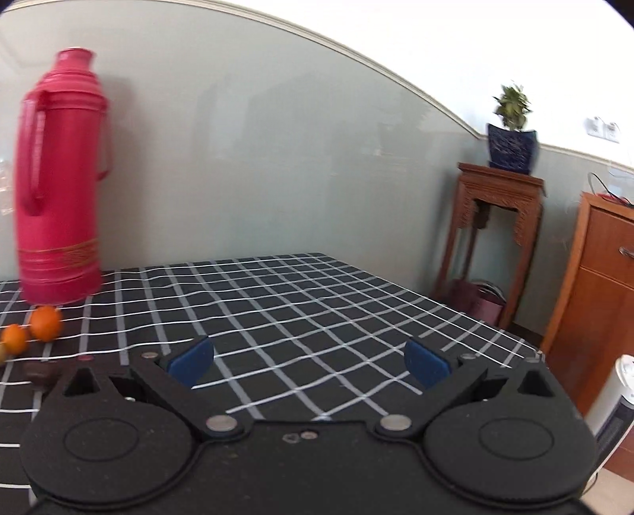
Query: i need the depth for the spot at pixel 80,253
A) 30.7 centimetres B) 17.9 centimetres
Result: A
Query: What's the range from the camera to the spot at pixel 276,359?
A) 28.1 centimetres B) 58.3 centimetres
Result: A
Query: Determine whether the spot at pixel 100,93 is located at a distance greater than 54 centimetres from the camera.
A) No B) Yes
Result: A
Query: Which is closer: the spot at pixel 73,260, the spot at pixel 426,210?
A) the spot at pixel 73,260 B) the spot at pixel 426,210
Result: A
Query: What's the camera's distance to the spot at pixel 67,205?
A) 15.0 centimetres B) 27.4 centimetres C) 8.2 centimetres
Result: B
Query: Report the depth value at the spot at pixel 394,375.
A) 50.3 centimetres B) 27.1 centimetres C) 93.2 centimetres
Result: B
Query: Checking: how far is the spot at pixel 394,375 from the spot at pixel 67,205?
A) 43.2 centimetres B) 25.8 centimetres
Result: A
